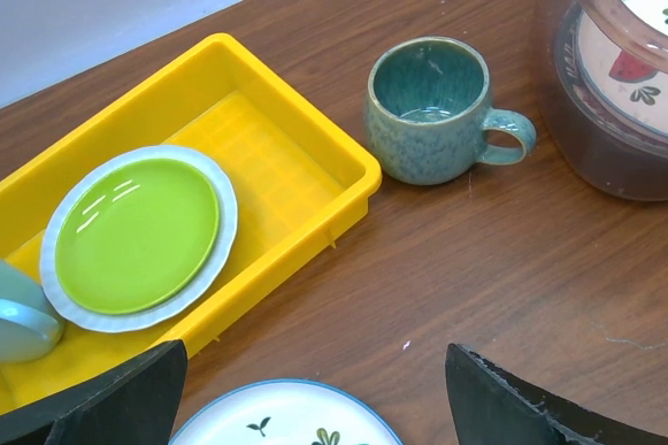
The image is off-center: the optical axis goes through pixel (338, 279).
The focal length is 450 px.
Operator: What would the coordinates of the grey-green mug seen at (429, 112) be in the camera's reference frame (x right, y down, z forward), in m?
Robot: (0.086, -0.158, 0.421)
